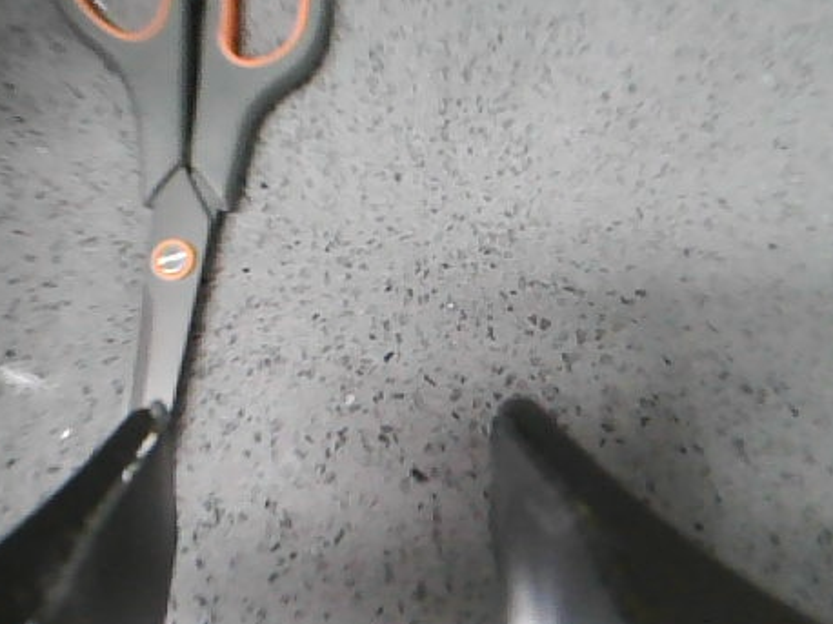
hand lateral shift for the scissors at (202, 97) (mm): left 33
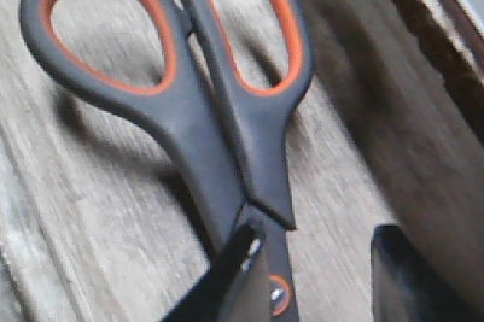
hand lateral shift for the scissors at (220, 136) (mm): left 28
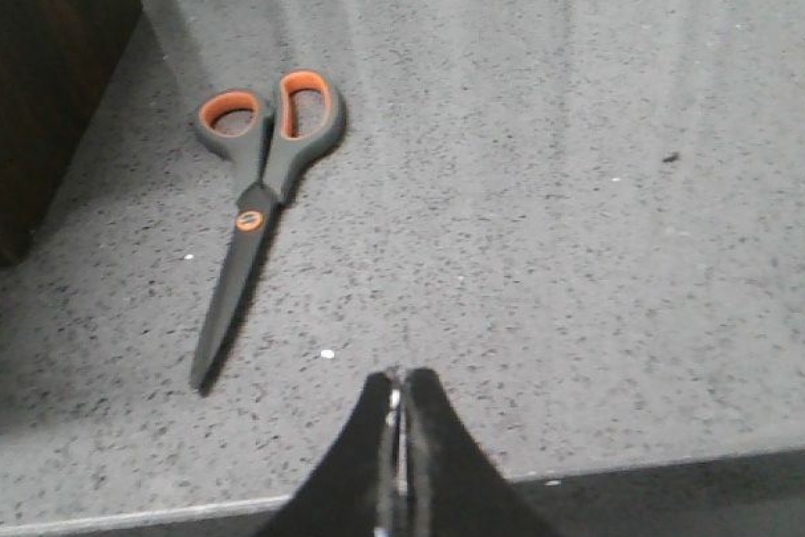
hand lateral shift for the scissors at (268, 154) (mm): left 63
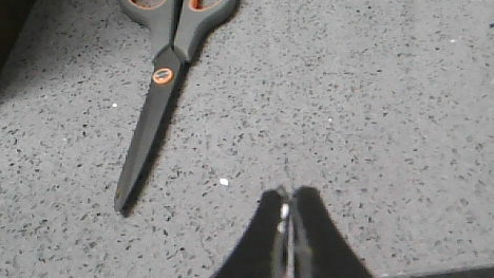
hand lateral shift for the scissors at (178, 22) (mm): left 65
